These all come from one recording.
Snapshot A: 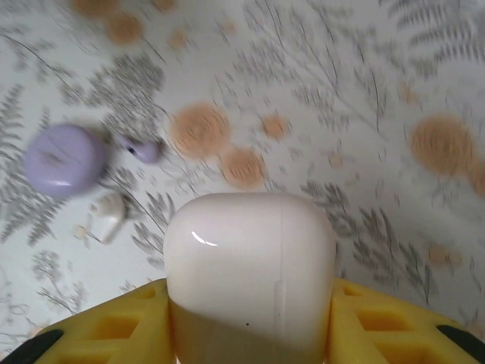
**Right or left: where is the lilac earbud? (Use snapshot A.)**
Left

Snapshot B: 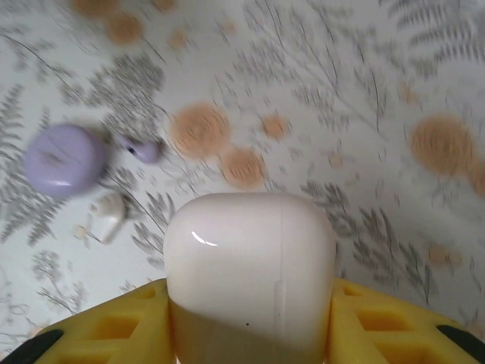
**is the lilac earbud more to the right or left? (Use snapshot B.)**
Left

